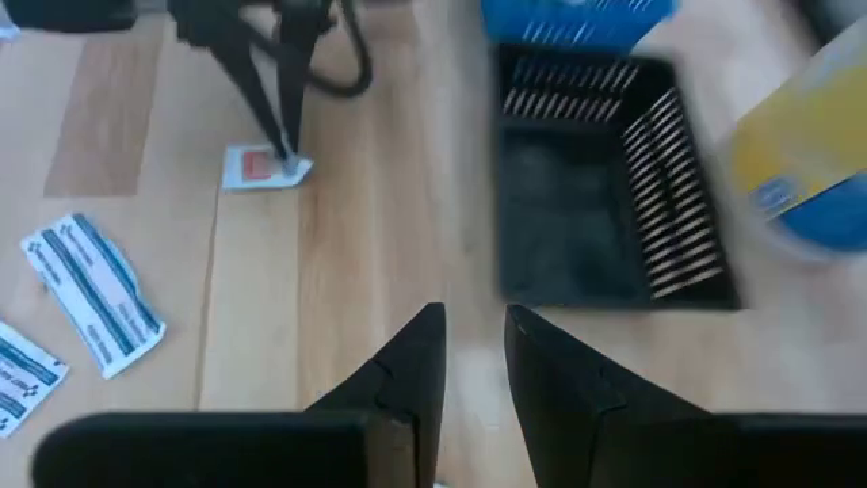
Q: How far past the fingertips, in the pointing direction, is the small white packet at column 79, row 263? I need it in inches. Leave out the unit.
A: 4.2
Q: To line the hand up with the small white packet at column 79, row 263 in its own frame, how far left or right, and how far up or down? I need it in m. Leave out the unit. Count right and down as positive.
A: -0.190, 0.030
